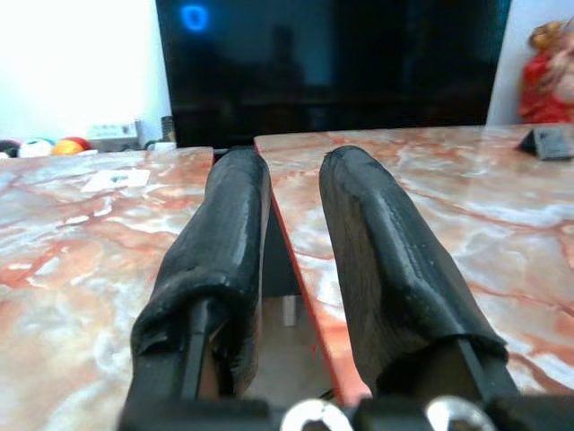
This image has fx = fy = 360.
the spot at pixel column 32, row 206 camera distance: 20.6 inches
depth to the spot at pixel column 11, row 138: 47.0 inches
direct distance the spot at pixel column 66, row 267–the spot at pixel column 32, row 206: 8.6 inches
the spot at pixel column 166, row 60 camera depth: 40.4 inches
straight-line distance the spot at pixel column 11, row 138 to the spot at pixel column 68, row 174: 30.1 inches
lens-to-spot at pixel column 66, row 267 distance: 14.7 inches
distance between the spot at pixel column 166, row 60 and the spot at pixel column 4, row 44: 20.6 inches
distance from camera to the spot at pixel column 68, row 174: 26.0 inches
